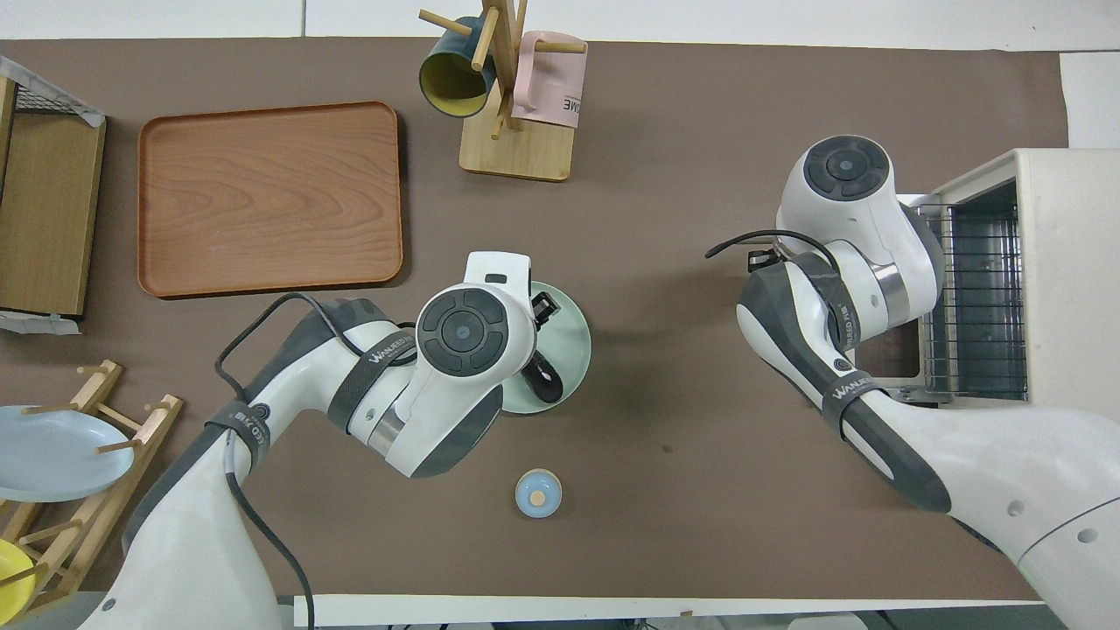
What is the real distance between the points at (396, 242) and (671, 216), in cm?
39.9
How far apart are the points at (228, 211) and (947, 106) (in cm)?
106.1
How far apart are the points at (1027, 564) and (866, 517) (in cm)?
48.7
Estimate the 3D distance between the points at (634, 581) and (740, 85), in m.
0.729
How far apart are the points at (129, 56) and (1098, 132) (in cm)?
144.3
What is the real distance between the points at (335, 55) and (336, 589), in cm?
76.3
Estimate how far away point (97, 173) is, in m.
0.868
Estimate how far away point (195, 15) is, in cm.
89.2
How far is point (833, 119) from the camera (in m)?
0.882
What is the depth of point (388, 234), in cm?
85.2
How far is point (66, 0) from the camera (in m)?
0.897
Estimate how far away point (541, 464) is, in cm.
83.6
